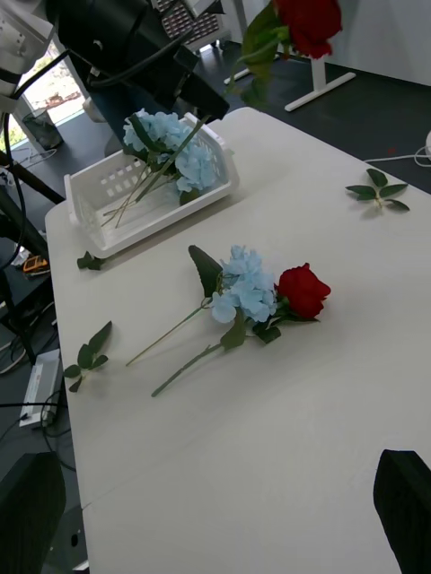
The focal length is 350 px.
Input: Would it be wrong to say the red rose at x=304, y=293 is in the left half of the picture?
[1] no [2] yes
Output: 2
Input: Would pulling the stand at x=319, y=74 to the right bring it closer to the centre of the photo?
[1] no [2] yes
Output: 1
